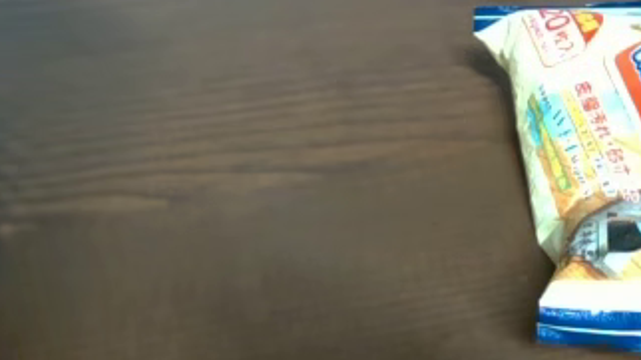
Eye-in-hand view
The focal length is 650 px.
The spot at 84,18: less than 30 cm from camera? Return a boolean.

false

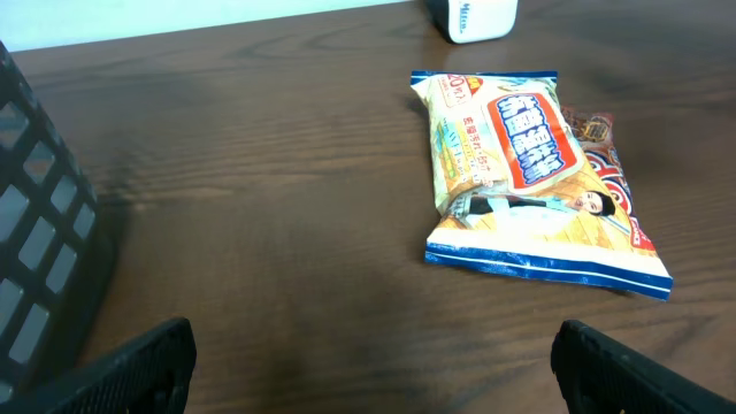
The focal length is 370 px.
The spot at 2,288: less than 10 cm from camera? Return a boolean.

false

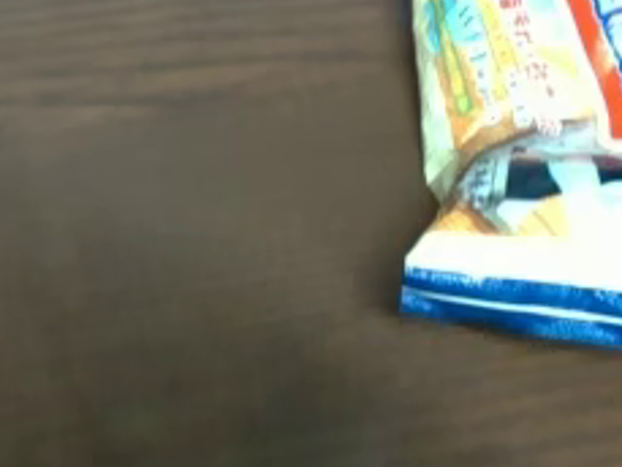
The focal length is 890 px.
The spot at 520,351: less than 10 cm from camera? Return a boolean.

false

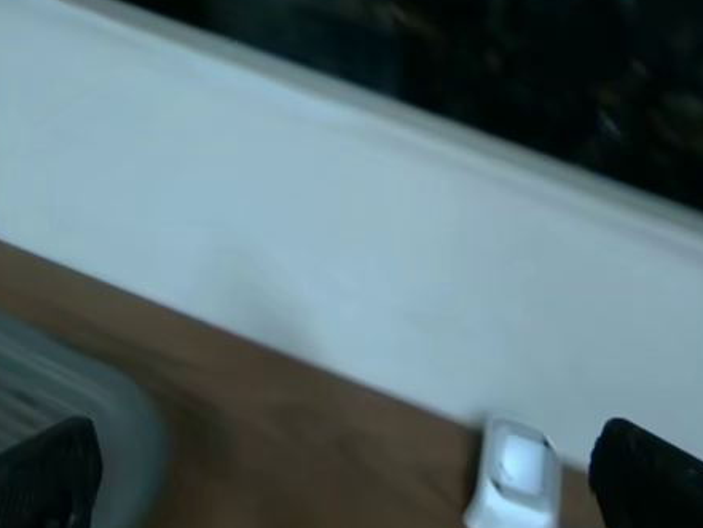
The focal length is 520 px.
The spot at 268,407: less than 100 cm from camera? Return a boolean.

true

